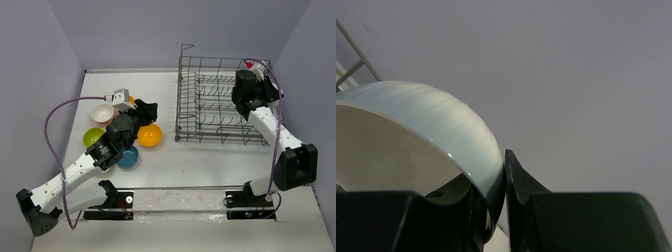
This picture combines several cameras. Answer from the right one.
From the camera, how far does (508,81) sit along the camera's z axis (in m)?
0.329

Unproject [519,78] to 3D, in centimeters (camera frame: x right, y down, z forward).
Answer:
(2.2, -7.6, 32.2)

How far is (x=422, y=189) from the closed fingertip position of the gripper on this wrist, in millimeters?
68

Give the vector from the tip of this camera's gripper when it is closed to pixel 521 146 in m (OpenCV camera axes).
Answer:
(0.035, 0.017, 0.243)

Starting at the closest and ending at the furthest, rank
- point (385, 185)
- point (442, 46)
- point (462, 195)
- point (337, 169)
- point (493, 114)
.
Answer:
1. point (462, 195)
2. point (337, 169)
3. point (385, 185)
4. point (442, 46)
5. point (493, 114)

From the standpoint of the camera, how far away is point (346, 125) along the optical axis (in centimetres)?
12.6

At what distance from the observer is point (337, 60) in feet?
1.254

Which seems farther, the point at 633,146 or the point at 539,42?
the point at 633,146

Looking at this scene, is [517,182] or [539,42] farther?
[539,42]

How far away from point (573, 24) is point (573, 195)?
28.3 cm

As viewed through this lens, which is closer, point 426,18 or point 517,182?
point 517,182

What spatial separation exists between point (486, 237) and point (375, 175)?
0.317 feet

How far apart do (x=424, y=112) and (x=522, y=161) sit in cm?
33.6

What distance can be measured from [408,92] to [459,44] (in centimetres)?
24.9

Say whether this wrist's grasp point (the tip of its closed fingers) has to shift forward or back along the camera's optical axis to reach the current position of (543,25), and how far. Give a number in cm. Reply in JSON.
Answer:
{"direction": "forward", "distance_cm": 12.5}

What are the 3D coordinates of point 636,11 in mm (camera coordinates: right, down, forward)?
(154, -136, 241)

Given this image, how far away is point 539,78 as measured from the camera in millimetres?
314

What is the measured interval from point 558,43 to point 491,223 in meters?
0.253

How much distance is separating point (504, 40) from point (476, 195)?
26.2 centimetres

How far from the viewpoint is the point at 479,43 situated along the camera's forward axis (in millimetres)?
308

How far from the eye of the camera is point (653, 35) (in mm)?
248

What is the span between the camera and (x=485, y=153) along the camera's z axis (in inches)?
3.98

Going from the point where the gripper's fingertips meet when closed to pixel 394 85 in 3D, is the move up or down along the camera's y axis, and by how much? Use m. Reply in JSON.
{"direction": "up", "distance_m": 0.039}

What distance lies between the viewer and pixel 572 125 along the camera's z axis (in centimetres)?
33.9

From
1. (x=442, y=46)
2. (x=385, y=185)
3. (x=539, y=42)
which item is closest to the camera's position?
(x=385, y=185)

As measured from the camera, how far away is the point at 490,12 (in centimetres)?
28.2

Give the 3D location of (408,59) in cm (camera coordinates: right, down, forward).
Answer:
(-16.6, -11.6, 35.4)
